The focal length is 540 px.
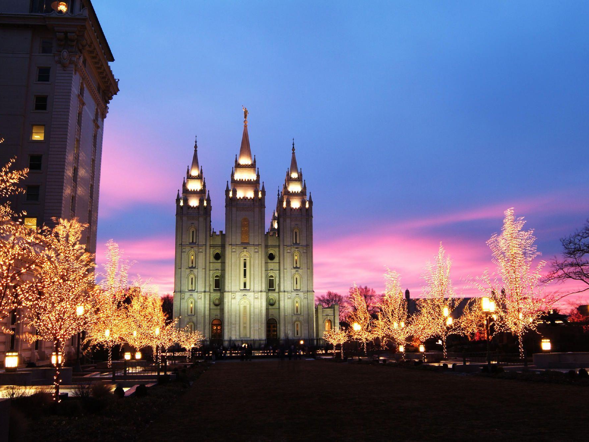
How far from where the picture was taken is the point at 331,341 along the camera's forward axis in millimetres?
54799

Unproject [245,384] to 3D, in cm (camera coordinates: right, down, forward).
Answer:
(-213, 708, 2354)

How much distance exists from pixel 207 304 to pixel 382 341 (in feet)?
86.7

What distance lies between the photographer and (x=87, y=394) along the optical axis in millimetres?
15025

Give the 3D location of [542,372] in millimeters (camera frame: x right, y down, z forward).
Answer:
(9953, 6095, 21529)

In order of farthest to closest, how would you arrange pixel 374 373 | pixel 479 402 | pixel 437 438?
pixel 374 373 → pixel 479 402 → pixel 437 438

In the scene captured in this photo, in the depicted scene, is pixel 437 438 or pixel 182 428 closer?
pixel 437 438

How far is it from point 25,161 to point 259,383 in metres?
27.1

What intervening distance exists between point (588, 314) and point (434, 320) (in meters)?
24.1

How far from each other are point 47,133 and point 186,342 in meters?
23.2

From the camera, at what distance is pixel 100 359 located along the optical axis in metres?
44.3

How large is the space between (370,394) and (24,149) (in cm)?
3343

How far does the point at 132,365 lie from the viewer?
32.7 metres

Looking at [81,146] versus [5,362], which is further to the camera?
[81,146]

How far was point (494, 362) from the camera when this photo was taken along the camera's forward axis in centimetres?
3349

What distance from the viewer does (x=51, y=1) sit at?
43643 millimetres

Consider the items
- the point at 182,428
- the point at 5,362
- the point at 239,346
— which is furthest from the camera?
the point at 239,346

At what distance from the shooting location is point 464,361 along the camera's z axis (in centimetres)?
2852

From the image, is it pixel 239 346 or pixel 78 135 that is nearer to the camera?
pixel 78 135

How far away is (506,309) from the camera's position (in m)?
34.7

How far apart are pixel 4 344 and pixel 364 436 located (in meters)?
23.5

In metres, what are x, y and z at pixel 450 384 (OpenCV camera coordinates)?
(6.06, 6.33, 20.89)

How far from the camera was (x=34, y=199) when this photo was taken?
131 ft
